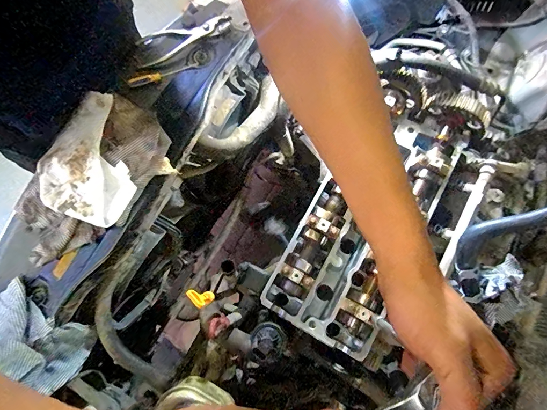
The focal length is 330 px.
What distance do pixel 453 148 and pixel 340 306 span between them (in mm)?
343

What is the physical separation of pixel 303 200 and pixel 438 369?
870 millimetres

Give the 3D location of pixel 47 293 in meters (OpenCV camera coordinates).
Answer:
(-0.353, 0.138, 0.524)

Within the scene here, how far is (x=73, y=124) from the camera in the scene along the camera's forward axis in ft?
1.817

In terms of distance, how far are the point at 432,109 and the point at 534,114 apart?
0.226 meters

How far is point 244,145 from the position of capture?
0.640 meters

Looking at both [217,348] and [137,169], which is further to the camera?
[217,348]

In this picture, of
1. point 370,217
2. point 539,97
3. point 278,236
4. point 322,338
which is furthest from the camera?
point 278,236

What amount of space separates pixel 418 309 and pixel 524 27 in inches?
28.56

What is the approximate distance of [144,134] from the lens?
549 millimetres

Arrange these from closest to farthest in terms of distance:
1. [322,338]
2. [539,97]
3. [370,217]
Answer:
[370,217]
[322,338]
[539,97]

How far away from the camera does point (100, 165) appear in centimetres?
52.4

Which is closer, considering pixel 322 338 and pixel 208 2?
pixel 322 338

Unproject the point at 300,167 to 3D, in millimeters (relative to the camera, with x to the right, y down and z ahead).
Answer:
(73, -100, 862)

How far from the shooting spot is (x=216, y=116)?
2.232ft

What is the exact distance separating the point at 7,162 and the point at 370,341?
2.549 ft

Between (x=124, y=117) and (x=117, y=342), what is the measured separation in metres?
0.384

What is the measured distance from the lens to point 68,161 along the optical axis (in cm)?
53.0

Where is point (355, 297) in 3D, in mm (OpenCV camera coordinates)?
(132, 148, 525)

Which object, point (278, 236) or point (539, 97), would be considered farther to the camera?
point (278, 236)

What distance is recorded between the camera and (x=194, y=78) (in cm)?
61.4

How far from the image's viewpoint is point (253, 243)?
1078 millimetres

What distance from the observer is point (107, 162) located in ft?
1.729
